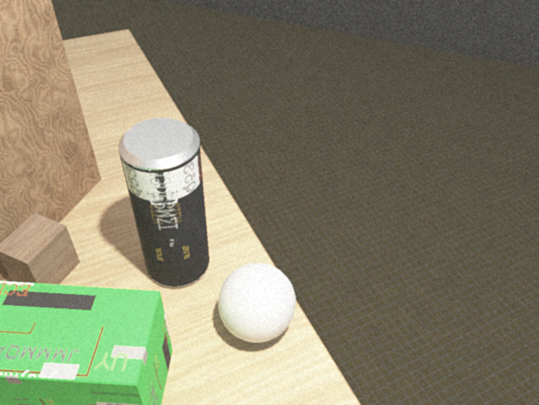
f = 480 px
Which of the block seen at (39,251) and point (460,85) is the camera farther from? point (460,85)
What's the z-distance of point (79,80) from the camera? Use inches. 24.1 inches
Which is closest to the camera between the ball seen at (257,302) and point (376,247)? the ball seen at (257,302)
